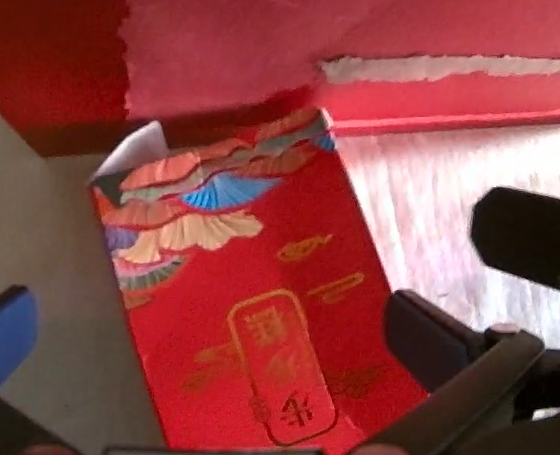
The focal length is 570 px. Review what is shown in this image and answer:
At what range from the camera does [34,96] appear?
16.1 centimetres

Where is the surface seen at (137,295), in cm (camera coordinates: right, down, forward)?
(-4.3, 2.1, 16.8)

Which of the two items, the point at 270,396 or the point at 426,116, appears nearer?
the point at 270,396

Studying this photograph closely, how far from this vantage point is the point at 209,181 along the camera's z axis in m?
0.180

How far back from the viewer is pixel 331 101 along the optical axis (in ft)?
0.619

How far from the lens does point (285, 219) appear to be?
0.177 m

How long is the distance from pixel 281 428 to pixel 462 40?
0.126m

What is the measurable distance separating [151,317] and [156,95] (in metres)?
0.069

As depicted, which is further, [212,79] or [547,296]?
[547,296]

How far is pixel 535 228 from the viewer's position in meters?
0.110

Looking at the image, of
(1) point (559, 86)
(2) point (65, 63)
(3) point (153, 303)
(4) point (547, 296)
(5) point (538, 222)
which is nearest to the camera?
(5) point (538, 222)

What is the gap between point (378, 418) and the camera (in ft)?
0.544

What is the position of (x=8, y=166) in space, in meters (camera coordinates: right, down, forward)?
(-0.114, -0.024, 0.218)

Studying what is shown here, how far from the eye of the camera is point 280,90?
0.176m

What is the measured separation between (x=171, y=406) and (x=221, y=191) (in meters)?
0.069

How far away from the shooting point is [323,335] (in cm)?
16.9

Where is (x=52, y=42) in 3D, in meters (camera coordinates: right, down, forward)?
(-0.059, -0.048, 0.133)

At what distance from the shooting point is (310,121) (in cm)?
18.3

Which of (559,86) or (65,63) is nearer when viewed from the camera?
(65,63)

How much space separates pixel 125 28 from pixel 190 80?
0.112 ft

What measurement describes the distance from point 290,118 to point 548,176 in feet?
0.416

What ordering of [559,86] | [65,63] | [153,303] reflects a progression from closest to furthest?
[65,63] → [153,303] → [559,86]

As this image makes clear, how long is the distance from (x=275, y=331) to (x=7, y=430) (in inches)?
4.36
